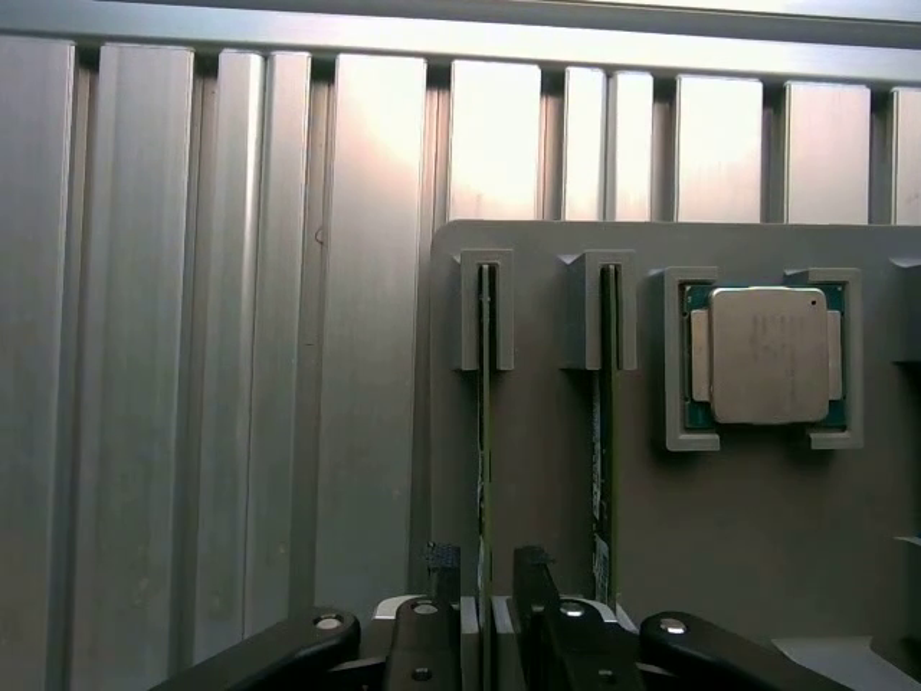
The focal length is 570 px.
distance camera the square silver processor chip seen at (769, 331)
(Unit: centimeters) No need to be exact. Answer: The depth is 18 cm.
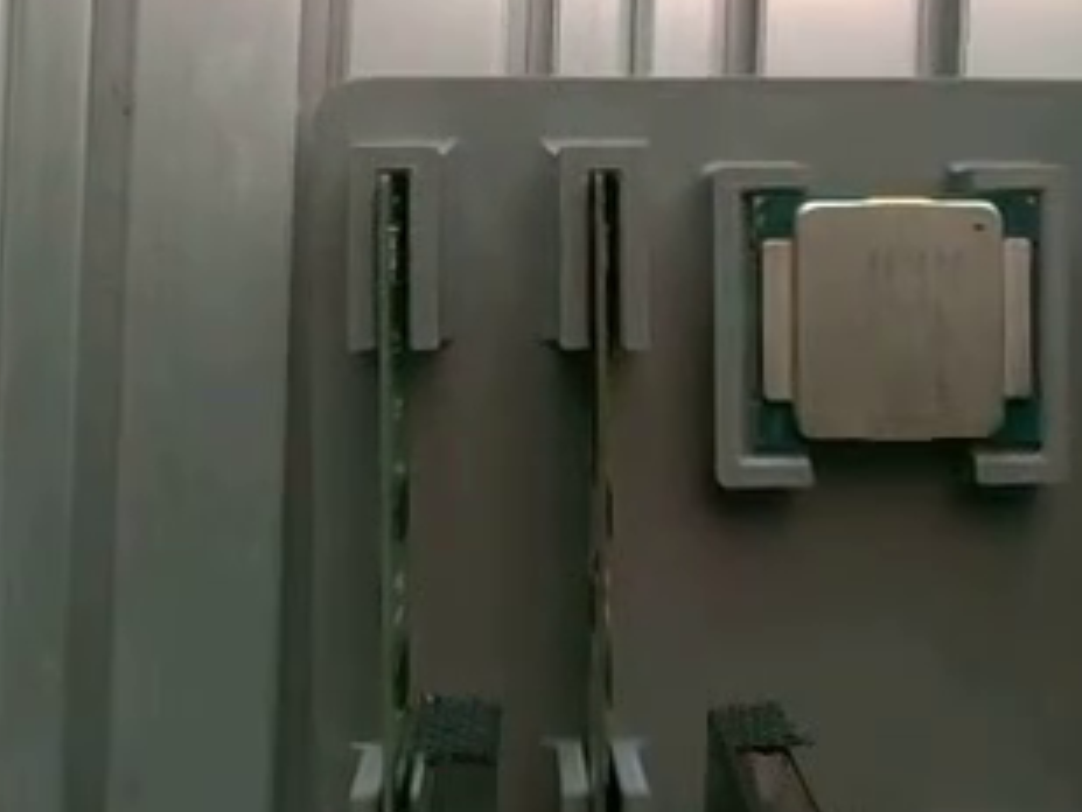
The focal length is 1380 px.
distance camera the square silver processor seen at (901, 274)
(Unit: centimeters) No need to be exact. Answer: The depth is 25 cm.
